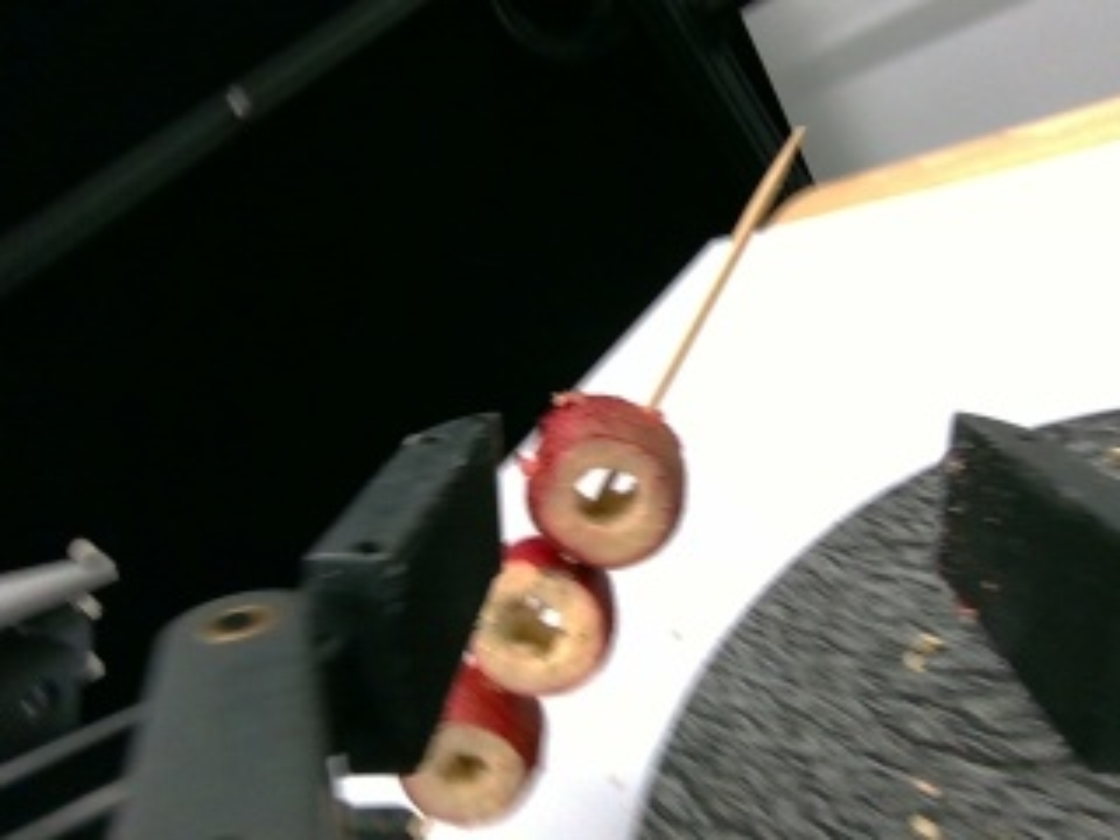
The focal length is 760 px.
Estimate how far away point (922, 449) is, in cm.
27.2
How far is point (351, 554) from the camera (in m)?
0.070
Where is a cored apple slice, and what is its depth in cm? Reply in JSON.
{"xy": [610, 533], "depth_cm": 13.6}
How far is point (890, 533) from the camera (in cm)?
22.2
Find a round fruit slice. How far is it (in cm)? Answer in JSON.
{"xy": [463, 785], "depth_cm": 14.6}
